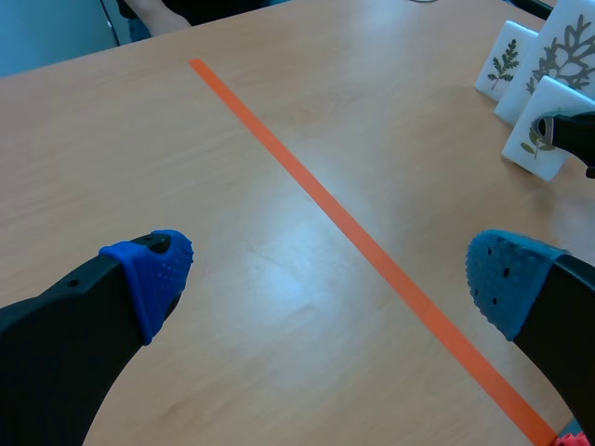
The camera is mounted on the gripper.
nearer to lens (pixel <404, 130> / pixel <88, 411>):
pixel <88, 411>
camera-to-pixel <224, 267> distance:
33.5 centimetres
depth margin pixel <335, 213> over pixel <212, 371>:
9.1 centimetres
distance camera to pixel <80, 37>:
91.0 centimetres
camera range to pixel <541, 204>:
39.0 centimetres
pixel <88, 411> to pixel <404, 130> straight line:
44.5 centimetres
